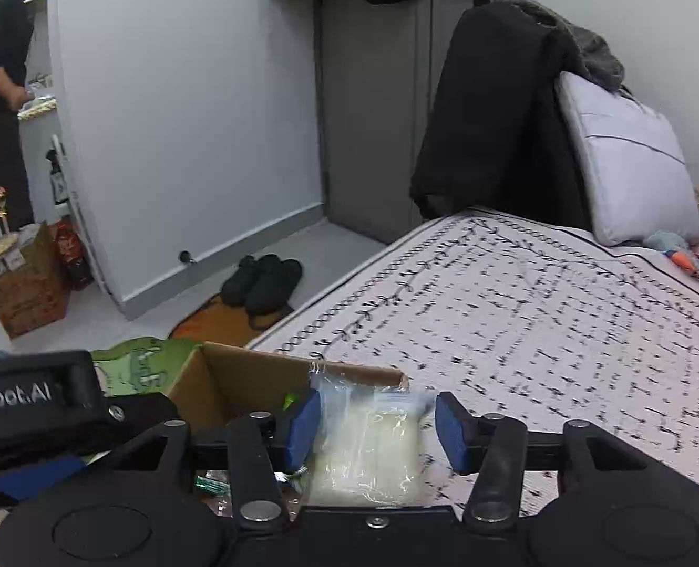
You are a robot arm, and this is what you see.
depth offset point [216, 172] relative to point [444, 409] ... 113.1 centimetres.
dist point [373, 424] to point [158, 62] ... 122.1 centimetres.
point [206, 88] distance to camera ... 108.8 centimetres.
farther object (point [271, 443] | point [158, 62]) ... Point [158, 62].
